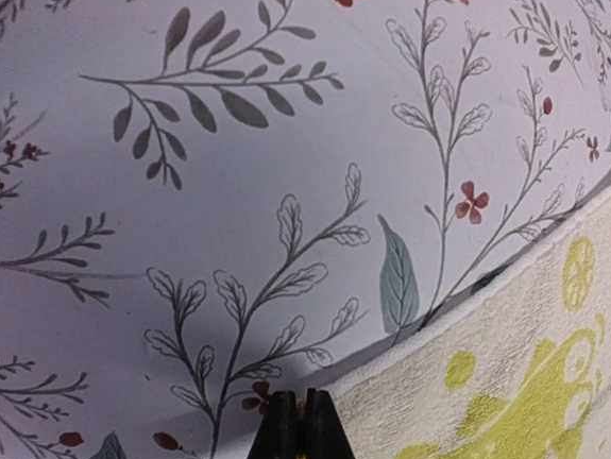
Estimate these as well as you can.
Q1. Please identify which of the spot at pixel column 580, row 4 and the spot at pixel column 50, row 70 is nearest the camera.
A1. spot at pixel column 50, row 70

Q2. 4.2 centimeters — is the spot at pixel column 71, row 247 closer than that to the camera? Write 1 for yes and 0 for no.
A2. 0

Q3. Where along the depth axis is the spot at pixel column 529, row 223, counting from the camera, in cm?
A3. 11.6

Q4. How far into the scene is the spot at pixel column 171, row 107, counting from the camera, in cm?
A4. 8.2

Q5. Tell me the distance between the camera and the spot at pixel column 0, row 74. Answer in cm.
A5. 6.7

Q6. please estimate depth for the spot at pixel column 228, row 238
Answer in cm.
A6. 8.9

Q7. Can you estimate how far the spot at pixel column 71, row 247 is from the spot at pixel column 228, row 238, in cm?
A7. 4.1

